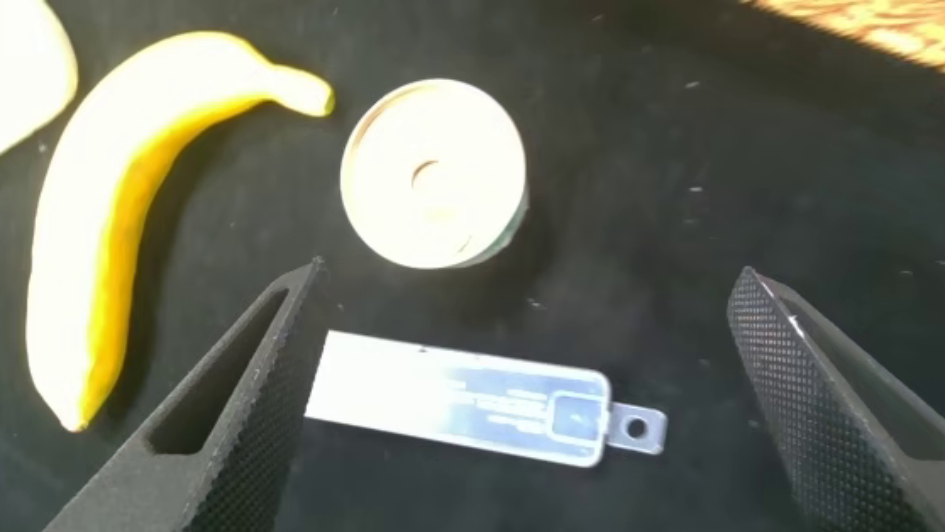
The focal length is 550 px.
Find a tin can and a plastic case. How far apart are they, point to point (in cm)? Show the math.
Tin can: pixel (434, 173), depth ≈ 19.3 cm
Plastic case: pixel (458, 395), depth ≈ 21.2 cm
Offset in the image plane ≈ 8.1 cm
Depth offset = 21.2 − 19.3 = 1.9 cm
Distance = √(offset in the image plane² + depth offset²) = √(8.1² + 1.9²) = 8.3 cm
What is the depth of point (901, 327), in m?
0.197
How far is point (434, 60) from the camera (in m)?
0.226
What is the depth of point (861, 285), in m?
0.199
